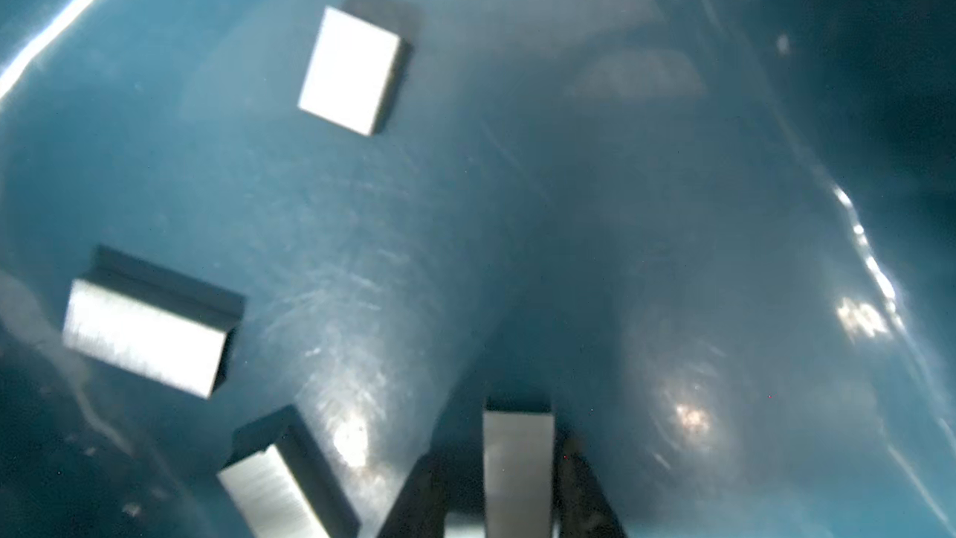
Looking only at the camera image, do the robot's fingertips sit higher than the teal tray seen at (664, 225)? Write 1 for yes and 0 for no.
0
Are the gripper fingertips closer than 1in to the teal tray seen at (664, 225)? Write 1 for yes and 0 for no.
0
